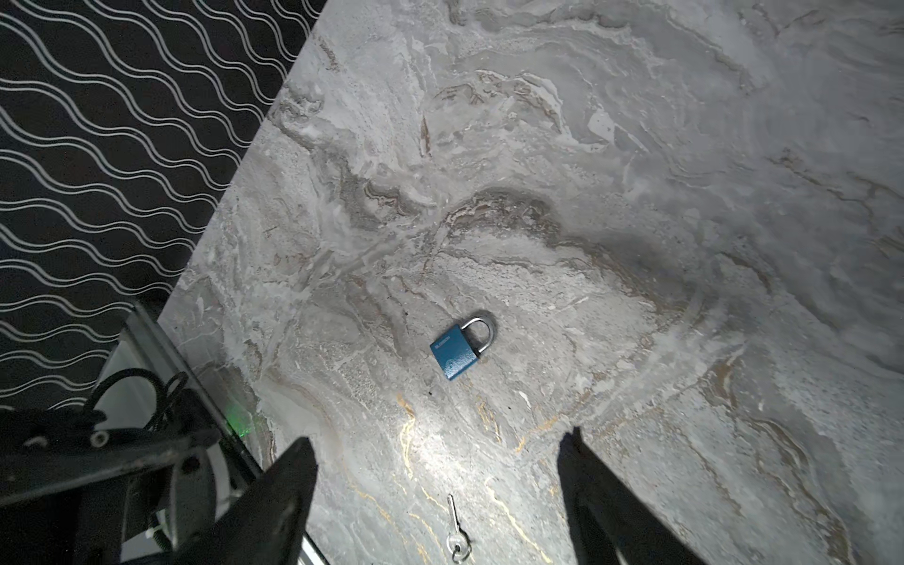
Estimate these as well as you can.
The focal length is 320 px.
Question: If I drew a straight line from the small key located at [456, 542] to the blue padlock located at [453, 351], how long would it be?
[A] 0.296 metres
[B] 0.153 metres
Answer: [B] 0.153 metres

